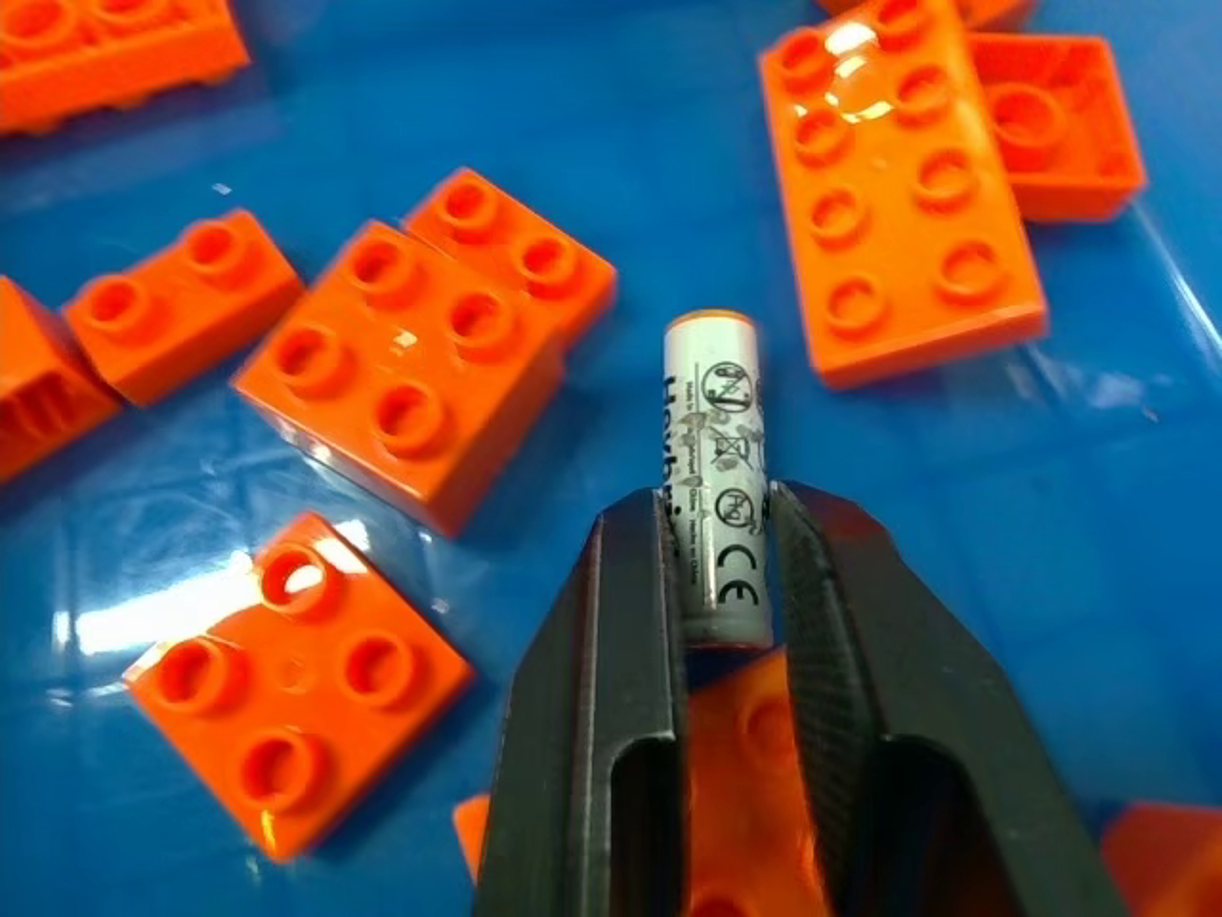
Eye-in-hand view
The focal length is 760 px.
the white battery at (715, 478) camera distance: 100 mm
